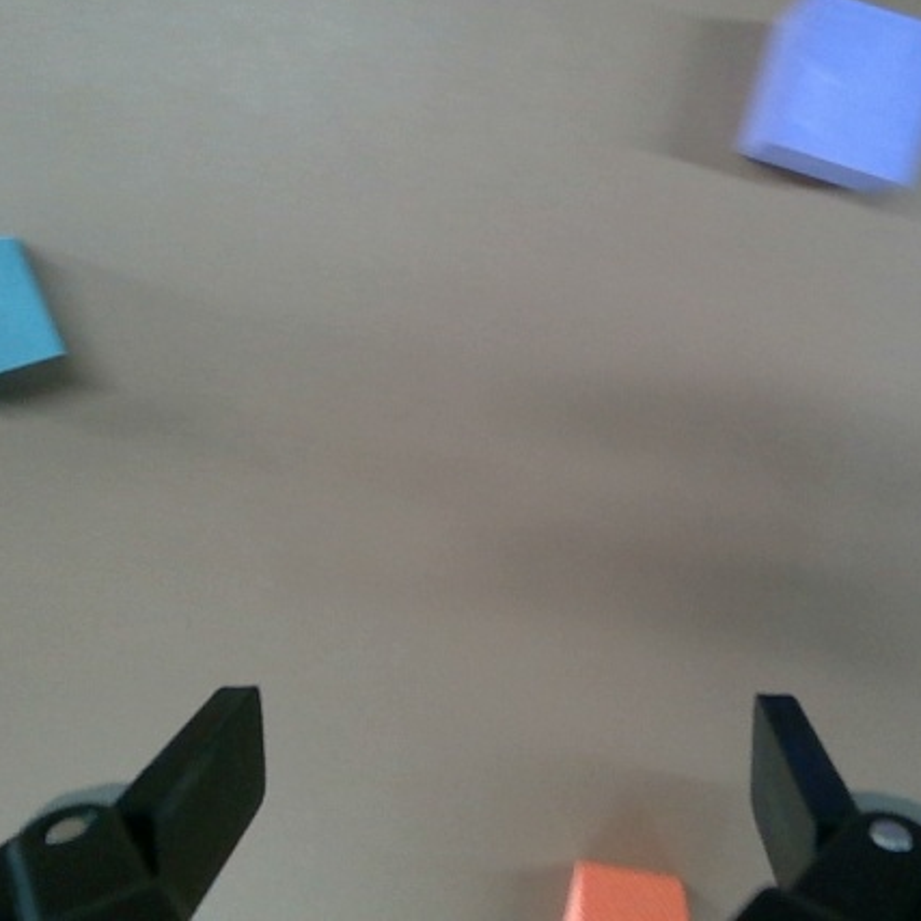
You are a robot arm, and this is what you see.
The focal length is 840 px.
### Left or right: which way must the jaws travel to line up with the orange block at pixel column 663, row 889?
right

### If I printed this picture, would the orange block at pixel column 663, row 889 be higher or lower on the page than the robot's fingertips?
lower

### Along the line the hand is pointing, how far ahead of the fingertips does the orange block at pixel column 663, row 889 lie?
0.274 m

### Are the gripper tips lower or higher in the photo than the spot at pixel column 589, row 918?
higher

